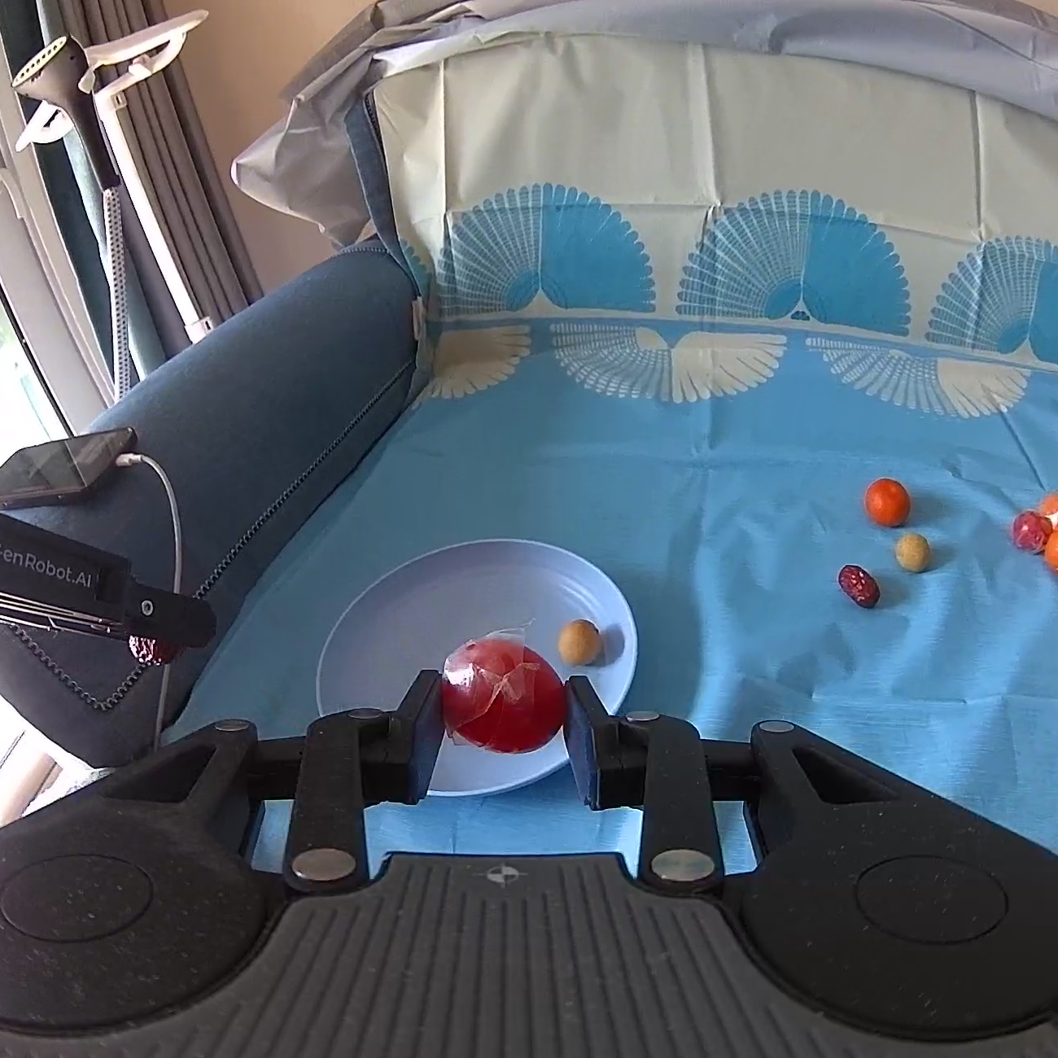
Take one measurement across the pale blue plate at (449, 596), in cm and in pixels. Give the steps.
Real span ≈ 19.4 cm
Opposite edges: (334, 628), (635, 625)
Apparent span = √((635 − 334)² + (628 − 625)²) = 301 px
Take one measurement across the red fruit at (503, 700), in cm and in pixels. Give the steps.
Real span ≈ 2.5 cm
Opposite edges: (503, 638), (503, 752)
Apparent span = 752 − 638 = 114 px
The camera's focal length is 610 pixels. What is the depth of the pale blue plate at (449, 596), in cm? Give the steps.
Depth = focal length × real span / apparent span = 610 × 19.4 / 301 = 39.3 cm
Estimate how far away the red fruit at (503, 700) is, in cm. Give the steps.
Depth = focal length × real span / apparent span = 610 × 2.5 / 114 = 13.4 cm
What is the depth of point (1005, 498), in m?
0.37
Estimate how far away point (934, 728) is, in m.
0.27
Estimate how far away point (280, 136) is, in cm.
60.8
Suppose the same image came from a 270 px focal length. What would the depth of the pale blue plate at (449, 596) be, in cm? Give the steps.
Depth = focal length × real span / apparent span = 270 × 19.4 / 301 = 17.4 cm
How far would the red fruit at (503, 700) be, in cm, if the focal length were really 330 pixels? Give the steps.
Depth = focal length × real span / apparent span = 330 × 2.5 / 114 = 7.2 cm
